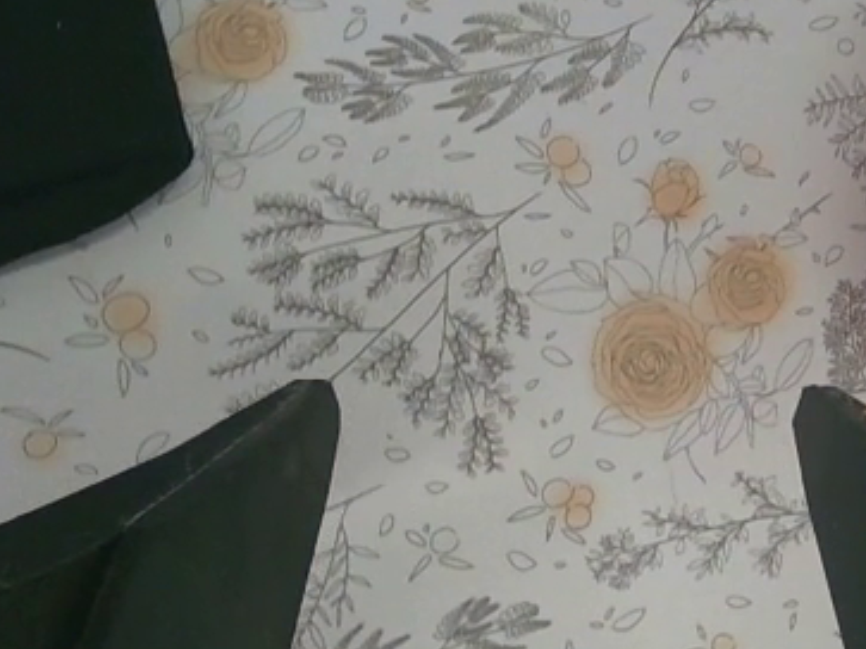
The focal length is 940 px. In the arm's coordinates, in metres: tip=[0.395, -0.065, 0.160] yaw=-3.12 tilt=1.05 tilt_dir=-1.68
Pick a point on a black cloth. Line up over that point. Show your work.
Black cloth: at (5, 118)
Spot straight below the gripper: (464, 420)
Error right in the picture ≈ -0.127 m
Error up in the picture ≈ 0.078 m
Picture right, in the arm's axes = (cos(yaw), sin(yaw)) = (cos(-3.12), sin(-3.12)) = (-1.000, -0.022)
Picture up, in the arm's axes = (-sin(yaw), cos(yaw)) = (0.022, -1.000)
Move = error right × picture right + error up × picture up = -0.127 × (-1.000, -0.022) + 0.078 × (0.022, -1.000) = (0.129, -0.075) m
Target = tip + move = (0.395, -0.065) + (0.129, -0.075) = (0.524, -0.140) m
Distance to move = √(0.129² + (-0.075)²) = 0.149 m
Lined up already (within 0.02 m)? 0.149 ≥ 0.02, so no
